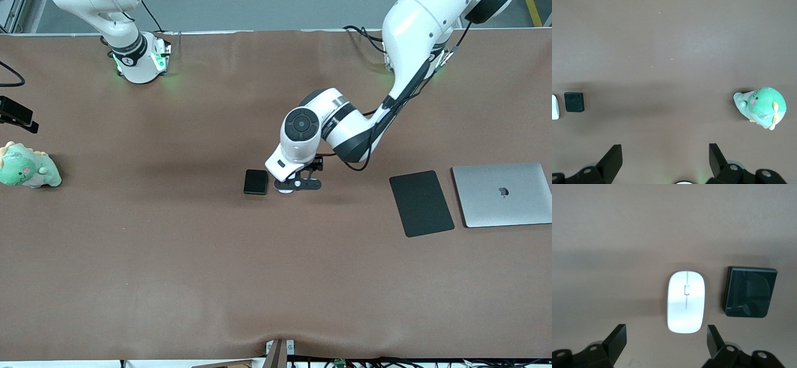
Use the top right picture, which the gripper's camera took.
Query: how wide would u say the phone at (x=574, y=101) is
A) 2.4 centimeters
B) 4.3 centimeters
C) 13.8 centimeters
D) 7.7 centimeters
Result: D)
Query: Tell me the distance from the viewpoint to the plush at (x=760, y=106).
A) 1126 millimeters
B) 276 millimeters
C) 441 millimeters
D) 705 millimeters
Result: C)
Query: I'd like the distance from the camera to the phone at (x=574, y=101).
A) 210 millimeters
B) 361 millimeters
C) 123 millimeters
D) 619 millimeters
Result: D)
